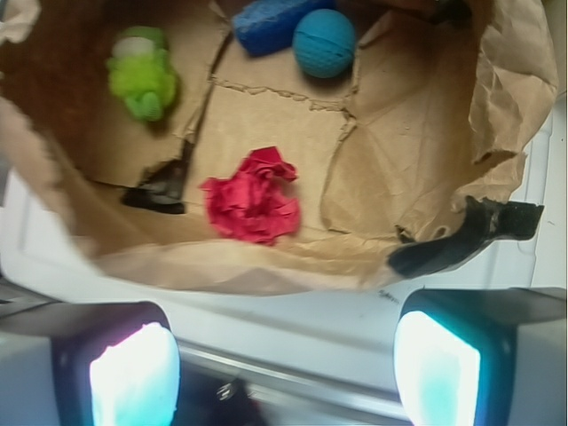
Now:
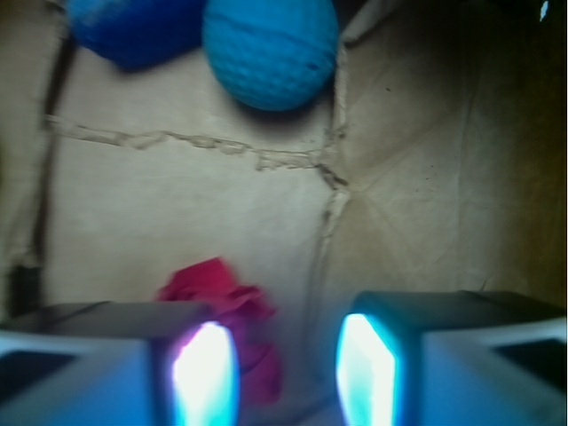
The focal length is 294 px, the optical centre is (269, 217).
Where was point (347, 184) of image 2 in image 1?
[356, 118]
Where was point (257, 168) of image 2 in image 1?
[310, 109]
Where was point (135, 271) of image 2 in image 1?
[241, 153]
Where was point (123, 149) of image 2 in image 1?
[244, 94]
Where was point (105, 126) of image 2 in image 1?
[238, 81]
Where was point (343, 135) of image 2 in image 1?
[355, 92]
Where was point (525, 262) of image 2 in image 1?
[453, 167]
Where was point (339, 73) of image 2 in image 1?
[355, 60]
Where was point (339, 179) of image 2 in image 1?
[351, 115]
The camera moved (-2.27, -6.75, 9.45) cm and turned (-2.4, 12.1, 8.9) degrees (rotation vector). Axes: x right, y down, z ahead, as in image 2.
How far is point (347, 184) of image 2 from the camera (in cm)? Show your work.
Same point in image 1: (356, 118)
Lens distortion: small
Without the rotation = (356, 118) rotated by (2.4, -12.1, -8.9) degrees = (276, 100)
Disparity in y = 100 - 184 = -84 px
Pixels from centre = 100 - 217 = -117 px
Depth = (focal length · move down - pixels from centre · move ahead) / disparity = (294 · (-6.75) - (-117) · 9.45) / (-84) = (-1984.5 - (-1105.65)) / (-84) = -878.85 / (-84) = 10.5 cm
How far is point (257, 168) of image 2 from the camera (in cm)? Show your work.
Same point in image 1: (310, 109)
Lens distortion: small
Without the rotation = (310, 109) rotated by (2.4, -12.1, -8.9) degrees = (230, 95)
Disparity in y = 95 - 168 = -73 px
Pixels from centre = 95 - 217 = -122 px
Depth = (focal length · move down - pixels from centre · move ahead) / disparity = (294 · (-6.75) - (-122) · 9.45) / (-73) = (-1984.5 - (-1152.9)) / (-73) = -831.6 / (-73) = 11.4 cm
